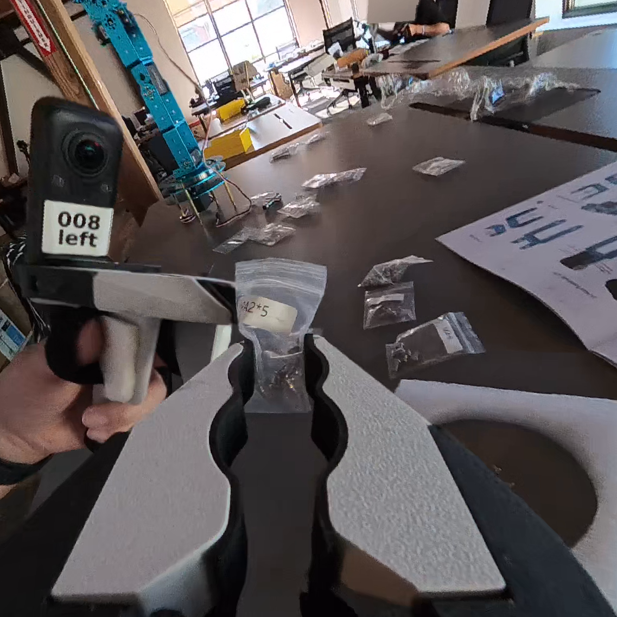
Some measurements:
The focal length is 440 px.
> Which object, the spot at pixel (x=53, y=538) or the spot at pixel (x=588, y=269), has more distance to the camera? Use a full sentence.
Between the spot at pixel (x=53, y=538) and the spot at pixel (x=588, y=269), the one lying at greater depth is the spot at pixel (x=588, y=269).
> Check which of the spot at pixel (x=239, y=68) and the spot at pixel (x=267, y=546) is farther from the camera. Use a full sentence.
Of the spot at pixel (x=239, y=68) and the spot at pixel (x=267, y=546), the one sitting further away is the spot at pixel (x=239, y=68).
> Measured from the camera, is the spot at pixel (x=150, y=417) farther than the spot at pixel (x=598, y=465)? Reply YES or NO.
NO
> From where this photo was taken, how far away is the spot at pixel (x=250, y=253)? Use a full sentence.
Looking through the camera, the spot at pixel (x=250, y=253) is about 23.0 inches away.
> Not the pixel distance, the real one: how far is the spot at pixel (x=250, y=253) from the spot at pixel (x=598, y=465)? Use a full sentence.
The distance separating the spot at pixel (x=250, y=253) and the spot at pixel (x=598, y=465) is roughly 18.3 inches.
